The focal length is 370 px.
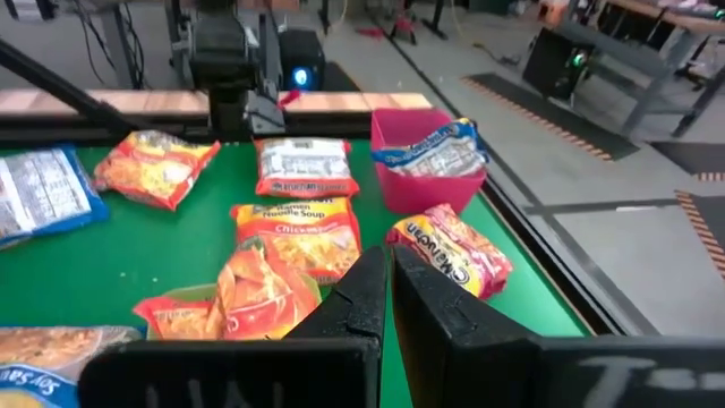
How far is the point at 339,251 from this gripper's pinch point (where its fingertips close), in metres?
0.284

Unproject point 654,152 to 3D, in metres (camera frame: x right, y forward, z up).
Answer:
(2.119, 2.627, 0.353)

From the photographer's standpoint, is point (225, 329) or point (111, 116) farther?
point (111, 116)

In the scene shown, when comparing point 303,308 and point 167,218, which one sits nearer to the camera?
point 303,308

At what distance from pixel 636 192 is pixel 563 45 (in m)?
1.464

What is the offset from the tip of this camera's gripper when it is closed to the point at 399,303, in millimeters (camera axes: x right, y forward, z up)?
(-1, -21, -6)

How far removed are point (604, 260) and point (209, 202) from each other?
182.9 centimetres

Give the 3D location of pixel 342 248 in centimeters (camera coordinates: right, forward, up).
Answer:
(-1.9, 39.1, -5.0)

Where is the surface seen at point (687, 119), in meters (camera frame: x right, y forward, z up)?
(2.579, 2.875, 0.645)

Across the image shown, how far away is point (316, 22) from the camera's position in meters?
3.948

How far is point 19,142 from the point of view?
1.586 feet

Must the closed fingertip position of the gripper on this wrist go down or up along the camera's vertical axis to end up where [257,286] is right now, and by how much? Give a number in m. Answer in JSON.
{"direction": "down", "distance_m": 0.042}

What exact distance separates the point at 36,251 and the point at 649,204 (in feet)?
8.698

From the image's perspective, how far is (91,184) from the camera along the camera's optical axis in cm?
44.5

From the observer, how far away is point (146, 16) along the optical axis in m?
2.596

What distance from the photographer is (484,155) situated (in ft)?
1.446

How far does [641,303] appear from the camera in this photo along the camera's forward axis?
1.522 metres

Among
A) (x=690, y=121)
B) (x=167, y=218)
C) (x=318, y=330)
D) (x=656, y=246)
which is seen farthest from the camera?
(x=690, y=121)

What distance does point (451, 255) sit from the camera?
384 mm

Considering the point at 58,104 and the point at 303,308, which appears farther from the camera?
the point at 58,104

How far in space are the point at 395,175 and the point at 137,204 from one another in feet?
1.031

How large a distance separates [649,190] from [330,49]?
2.735 metres

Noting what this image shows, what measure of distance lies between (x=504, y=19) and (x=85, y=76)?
16.300 feet

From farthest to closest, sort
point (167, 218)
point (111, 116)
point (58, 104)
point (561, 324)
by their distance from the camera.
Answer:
point (58, 104)
point (111, 116)
point (167, 218)
point (561, 324)

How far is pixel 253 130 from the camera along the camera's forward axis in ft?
1.858

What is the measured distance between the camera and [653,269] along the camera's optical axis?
5.547 ft

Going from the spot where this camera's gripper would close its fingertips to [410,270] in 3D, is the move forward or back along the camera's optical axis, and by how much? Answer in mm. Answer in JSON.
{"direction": "back", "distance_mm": 24}
